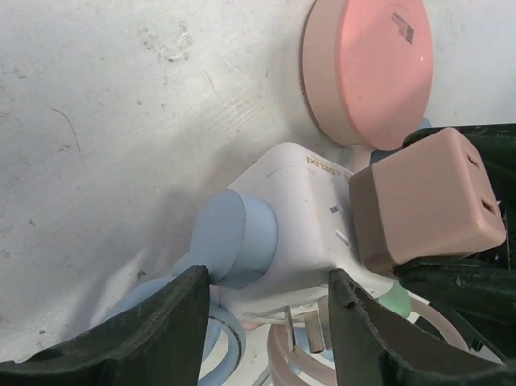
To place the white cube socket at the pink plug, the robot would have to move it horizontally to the right in the image.
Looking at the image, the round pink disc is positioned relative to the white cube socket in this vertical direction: up.
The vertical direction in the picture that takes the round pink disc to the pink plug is down.
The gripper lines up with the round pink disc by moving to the right.
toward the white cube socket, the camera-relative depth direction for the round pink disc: closer
